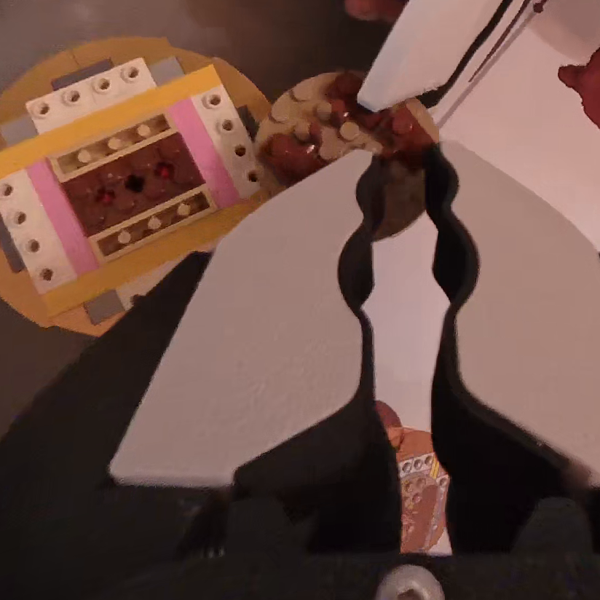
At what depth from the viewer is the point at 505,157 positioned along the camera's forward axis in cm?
21.9

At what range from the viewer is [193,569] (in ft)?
0.194

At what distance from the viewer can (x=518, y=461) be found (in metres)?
0.067

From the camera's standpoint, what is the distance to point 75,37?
22.8cm

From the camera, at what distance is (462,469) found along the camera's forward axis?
76mm

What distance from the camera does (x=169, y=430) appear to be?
75mm

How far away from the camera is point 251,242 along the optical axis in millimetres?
99

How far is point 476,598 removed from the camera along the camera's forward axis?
5.3 cm
